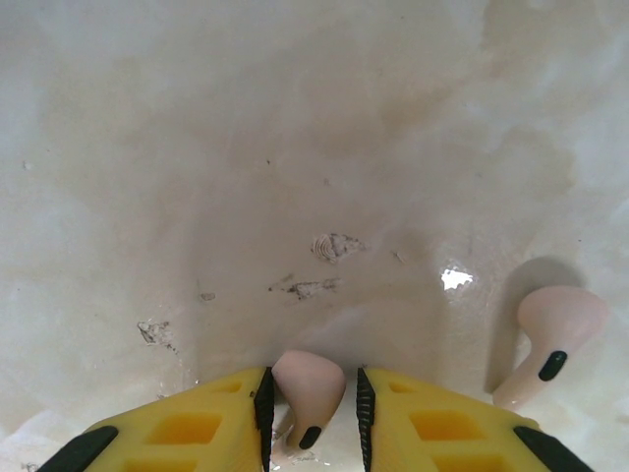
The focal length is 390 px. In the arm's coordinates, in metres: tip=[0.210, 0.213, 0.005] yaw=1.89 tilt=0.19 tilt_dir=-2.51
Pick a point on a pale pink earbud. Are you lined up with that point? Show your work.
Pale pink earbud: pixel (307, 388)
Going straight down, the gripper lands at: (317, 386)
Error right in the picture ≈ -0.002 m
Error up in the picture ≈ 0.006 m
Picture right, in the arm's axes = (cos(yaw), sin(yaw)) = (cos(1.89), sin(1.89)) = (-0.314, 0.949)
Picture up, in the arm's axes = (-sin(yaw), cos(yaw)) = (-0.949, -0.314)
Move = error right × picture right + error up × picture up = -0.002 × (-0.314, 0.949) + 0.006 × (-0.949, -0.314) = (-0.005, -0.004) m
New position = tip + move = (0.210, 0.213) + (-0.005, -0.004) = (0.205, 0.209) m
Distance to move = √((-0.005)² + (-0.004)²) = 0.006 m
Lined up (within 0.02 m)? 0.006 < 0.02, so yes
